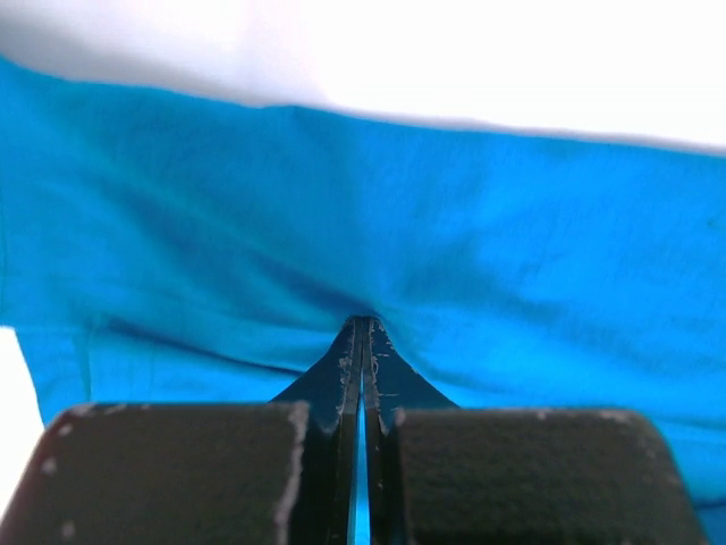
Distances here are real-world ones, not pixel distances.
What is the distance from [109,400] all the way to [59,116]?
0.098 m

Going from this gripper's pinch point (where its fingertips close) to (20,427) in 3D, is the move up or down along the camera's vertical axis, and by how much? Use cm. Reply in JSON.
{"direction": "down", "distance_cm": 4.7}

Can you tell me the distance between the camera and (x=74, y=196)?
0.132 metres

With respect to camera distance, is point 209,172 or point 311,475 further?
point 209,172

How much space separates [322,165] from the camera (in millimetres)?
126

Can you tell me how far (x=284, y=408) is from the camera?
0.034 m

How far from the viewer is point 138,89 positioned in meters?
0.113

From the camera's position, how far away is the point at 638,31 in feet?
0.370

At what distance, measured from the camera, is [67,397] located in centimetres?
16.7

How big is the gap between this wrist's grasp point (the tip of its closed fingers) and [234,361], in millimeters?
48

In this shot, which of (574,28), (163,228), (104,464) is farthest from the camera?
(163,228)

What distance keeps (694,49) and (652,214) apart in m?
0.044

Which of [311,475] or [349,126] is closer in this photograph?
[311,475]

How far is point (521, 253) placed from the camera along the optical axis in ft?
0.450

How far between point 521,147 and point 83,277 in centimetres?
14.3

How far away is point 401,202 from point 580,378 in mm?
90

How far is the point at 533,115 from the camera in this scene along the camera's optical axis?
12.2 centimetres

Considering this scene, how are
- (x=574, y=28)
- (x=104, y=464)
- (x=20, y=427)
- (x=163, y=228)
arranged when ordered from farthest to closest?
1. (x=20, y=427)
2. (x=163, y=228)
3. (x=574, y=28)
4. (x=104, y=464)

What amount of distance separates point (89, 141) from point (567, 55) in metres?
0.132

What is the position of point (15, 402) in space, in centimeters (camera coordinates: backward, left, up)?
(-17.4, 14.0, -5.3)

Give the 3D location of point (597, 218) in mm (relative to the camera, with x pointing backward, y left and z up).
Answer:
(-131, -69, 16)

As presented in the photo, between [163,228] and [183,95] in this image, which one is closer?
[183,95]

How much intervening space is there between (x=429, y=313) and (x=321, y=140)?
0.064 meters

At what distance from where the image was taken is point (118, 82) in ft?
0.396

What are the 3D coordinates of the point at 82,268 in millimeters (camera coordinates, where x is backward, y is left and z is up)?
(-143, 92, 1)

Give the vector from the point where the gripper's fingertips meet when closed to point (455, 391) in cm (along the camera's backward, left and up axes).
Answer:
(-1.2, -3.5, -2.6)

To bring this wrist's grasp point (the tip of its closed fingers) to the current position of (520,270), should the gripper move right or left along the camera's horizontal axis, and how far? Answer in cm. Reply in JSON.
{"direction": "right", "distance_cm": 5.1}
